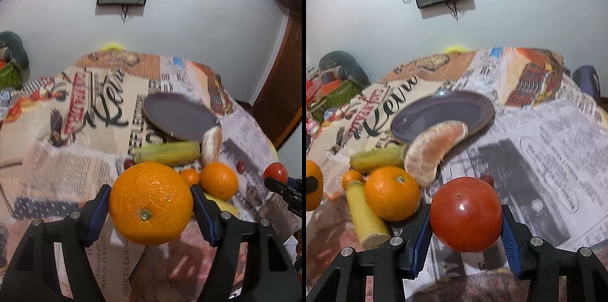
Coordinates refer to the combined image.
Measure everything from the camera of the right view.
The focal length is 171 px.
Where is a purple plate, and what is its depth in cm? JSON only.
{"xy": [442, 111], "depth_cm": 33.1}
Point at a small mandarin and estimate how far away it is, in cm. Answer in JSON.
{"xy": [351, 178], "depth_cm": 21.1}
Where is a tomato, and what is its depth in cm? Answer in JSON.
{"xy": [466, 214], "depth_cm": 8.8}
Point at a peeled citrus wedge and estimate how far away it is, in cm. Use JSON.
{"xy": [436, 150], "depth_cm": 21.5}
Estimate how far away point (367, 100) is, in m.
0.45
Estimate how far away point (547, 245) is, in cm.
6.9
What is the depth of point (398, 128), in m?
0.29
